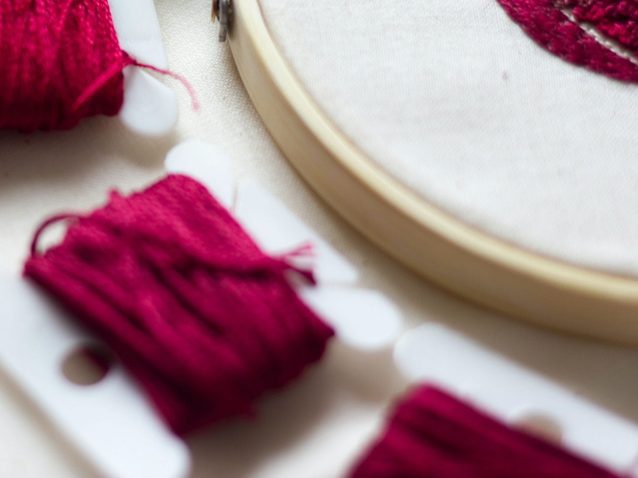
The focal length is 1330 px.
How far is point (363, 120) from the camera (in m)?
0.140
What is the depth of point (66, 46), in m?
0.144
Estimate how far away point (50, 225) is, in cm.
14.4
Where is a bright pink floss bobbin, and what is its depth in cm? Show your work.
Pixel: (183, 300)
Edge pixels: (54, 218), (296, 376)
Size in the image = sqrt((296 - 54)^2 + (376 - 218)^2) = 289 px
Real size ≈ 2.9 cm
Distance from the camera = focal length * real size / size in the image = 1330 * 2.9 / 289 = 13.3 cm
